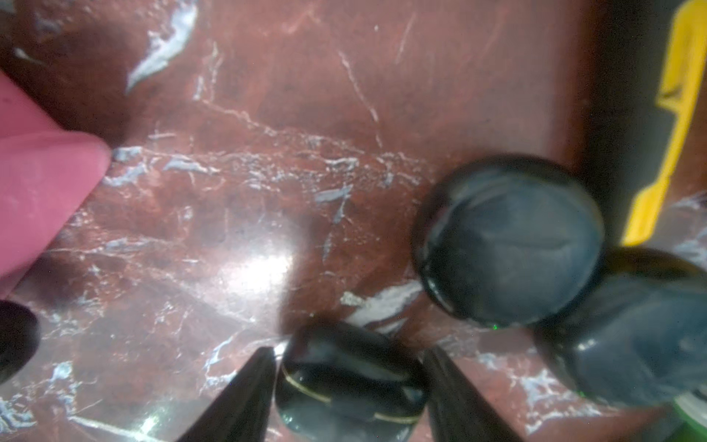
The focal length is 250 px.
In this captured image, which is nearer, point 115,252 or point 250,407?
point 250,407

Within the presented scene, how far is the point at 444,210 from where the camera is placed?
66 mm

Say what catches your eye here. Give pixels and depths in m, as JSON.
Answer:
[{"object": "glossy black oval earphone case", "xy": [344, 387], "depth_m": 0.083}]

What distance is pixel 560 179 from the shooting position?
0.197 feet

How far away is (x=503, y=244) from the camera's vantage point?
0.064 m

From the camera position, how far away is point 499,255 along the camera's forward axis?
0.212 ft

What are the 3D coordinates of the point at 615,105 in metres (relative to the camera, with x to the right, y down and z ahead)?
(0.066, -0.026, 0.061)

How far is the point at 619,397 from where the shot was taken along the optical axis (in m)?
0.075

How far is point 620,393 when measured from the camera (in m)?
0.075

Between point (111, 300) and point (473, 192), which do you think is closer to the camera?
point (473, 192)

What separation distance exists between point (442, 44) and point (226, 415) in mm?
108

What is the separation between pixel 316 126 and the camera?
0.258 feet

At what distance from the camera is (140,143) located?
0.085 m

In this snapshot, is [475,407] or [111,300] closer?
[475,407]

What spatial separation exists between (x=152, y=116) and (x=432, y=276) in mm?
100

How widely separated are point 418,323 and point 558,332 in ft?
0.142

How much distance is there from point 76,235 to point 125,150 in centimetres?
4.3

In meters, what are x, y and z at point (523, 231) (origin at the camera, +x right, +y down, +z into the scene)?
(0.044, 0.003, 0.062)
